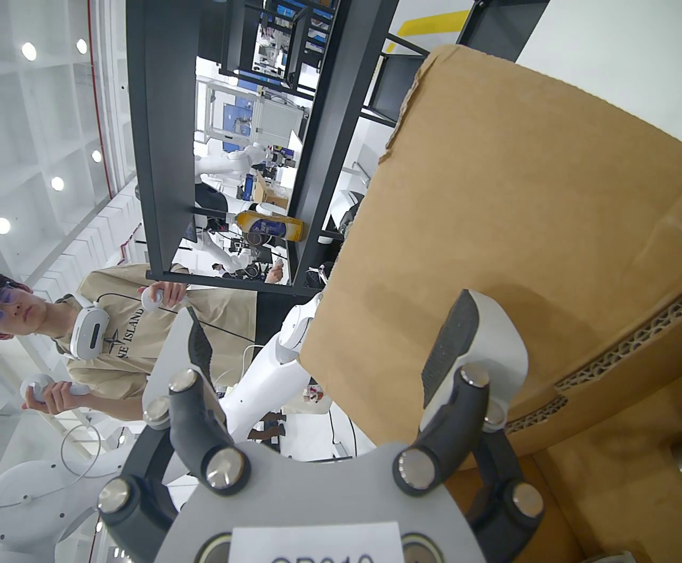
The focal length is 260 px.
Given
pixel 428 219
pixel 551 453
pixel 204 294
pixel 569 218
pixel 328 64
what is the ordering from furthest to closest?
pixel 204 294 → pixel 328 64 → pixel 551 453 → pixel 428 219 → pixel 569 218

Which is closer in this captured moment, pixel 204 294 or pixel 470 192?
pixel 470 192

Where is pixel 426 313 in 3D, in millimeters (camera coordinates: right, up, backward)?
(46, -15, -127)

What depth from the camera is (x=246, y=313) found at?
85.6cm

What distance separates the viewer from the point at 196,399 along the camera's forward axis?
0.072 metres

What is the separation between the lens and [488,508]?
2.43 inches

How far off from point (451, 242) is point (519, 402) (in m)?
0.080

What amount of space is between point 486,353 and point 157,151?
0.577 meters

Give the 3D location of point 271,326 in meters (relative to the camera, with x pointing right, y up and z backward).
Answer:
(-0.205, -0.148, -0.873)

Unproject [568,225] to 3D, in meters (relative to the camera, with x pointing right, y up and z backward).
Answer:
(0.083, 0.021, -0.084)

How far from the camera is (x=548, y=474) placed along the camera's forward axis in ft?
0.683

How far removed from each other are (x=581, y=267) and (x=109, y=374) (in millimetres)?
1056

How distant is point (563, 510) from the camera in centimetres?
19.1

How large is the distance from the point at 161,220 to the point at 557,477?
690 mm

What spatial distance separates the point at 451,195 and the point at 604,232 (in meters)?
0.053

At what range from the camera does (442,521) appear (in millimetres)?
48

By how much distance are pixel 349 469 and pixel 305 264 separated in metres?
0.581

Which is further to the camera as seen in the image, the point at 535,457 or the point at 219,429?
the point at 535,457

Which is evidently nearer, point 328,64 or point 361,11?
point 361,11

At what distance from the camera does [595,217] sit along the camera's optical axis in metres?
0.079

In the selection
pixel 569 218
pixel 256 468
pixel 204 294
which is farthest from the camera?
pixel 204 294

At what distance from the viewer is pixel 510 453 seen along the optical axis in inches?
2.78

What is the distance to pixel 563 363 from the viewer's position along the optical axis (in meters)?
0.097
